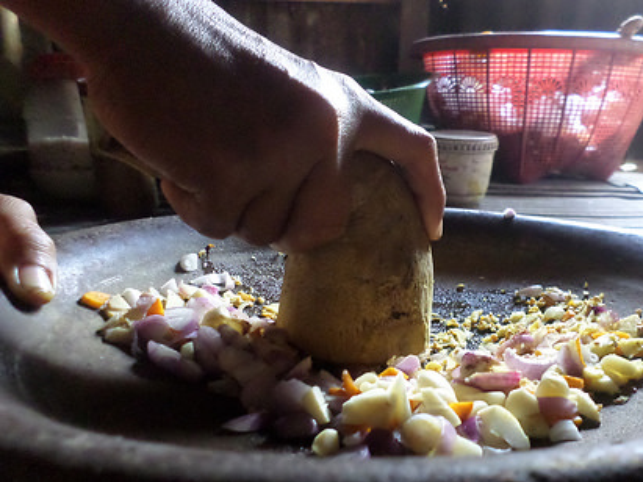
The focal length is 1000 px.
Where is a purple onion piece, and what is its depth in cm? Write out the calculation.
Location: (495, 381)
Edge pixels: (465, 381), (520, 379)
Size in pixels = √((520 − 465)² + (381 − 379)²) = 55 px
Actual size ≈ 2.5 cm
Depth = focal length × actual size / size in pixels = 1000 × 2.5 / 55 = 45.5 cm
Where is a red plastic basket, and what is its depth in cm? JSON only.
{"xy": [546, 94], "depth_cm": 109.9}
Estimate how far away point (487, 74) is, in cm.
110.3
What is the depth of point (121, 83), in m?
0.407
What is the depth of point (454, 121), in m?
1.189
